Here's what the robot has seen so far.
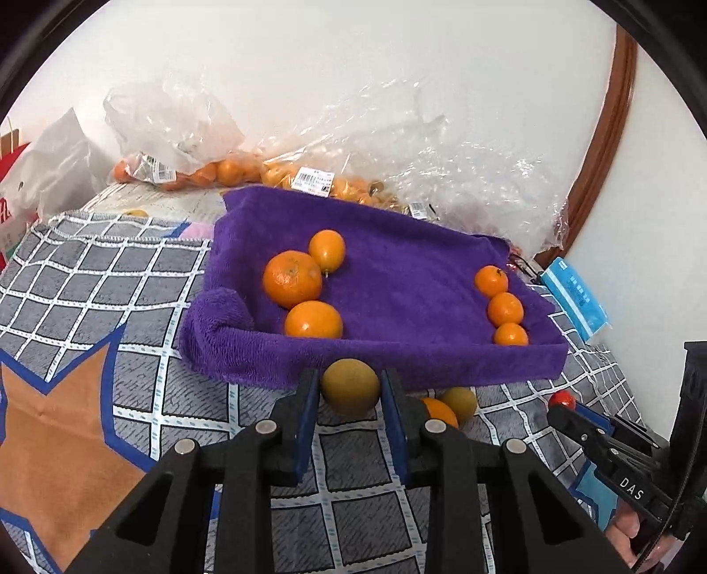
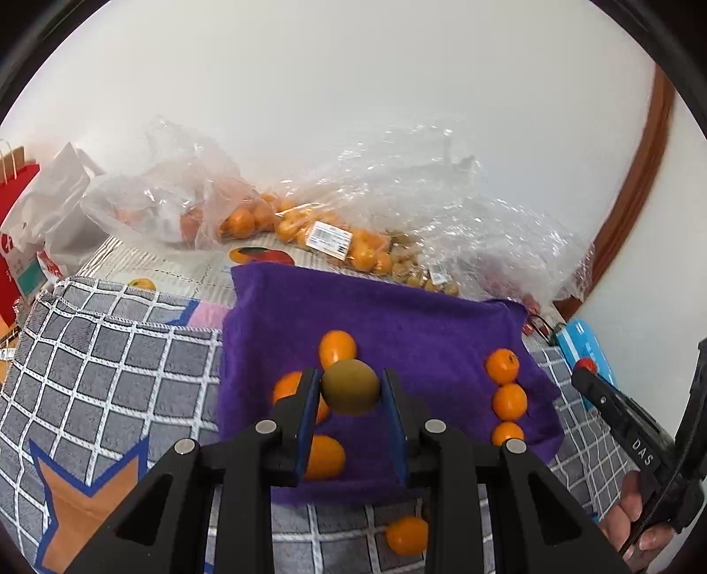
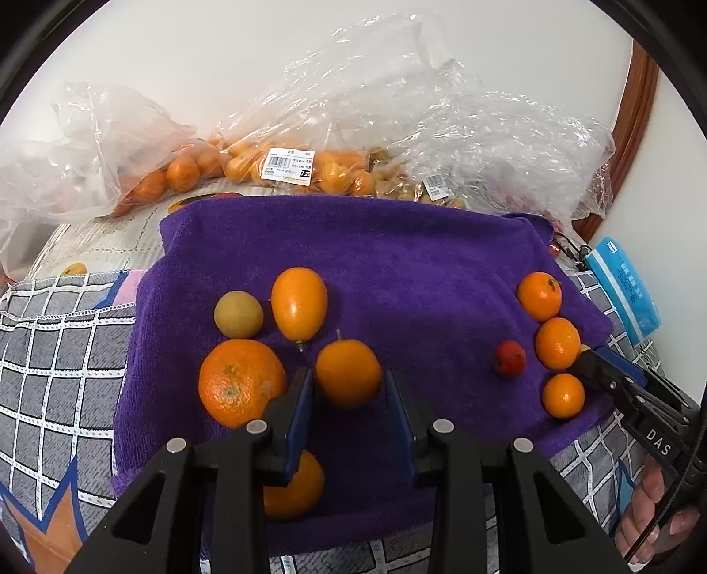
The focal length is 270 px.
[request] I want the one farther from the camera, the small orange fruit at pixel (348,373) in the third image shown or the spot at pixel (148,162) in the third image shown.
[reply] spot at pixel (148,162) in the third image shown
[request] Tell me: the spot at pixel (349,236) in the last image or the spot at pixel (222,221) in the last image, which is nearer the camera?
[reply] spot at pixel (222,221) in the last image
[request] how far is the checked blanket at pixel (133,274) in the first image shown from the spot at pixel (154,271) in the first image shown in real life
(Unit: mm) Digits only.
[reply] 20
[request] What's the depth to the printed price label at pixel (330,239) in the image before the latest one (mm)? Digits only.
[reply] 347
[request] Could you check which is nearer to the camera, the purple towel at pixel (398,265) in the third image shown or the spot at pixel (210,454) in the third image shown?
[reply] spot at pixel (210,454) in the third image shown
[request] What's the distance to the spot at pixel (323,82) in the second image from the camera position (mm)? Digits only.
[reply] 283
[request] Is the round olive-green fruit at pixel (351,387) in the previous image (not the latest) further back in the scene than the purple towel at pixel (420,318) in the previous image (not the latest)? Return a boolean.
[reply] false
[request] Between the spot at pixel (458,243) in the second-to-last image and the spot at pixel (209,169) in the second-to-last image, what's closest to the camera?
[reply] spot at pixel (209,169) in the second-to-last image
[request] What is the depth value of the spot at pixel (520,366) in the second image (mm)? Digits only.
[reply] 290
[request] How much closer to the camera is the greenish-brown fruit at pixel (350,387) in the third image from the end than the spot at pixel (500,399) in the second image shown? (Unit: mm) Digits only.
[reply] 130
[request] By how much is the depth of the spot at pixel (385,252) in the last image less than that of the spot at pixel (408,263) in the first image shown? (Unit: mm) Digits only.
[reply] 81
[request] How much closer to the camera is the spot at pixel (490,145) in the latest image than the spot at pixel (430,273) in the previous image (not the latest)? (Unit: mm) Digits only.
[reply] 133
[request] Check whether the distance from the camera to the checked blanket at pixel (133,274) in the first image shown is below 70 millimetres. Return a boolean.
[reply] false
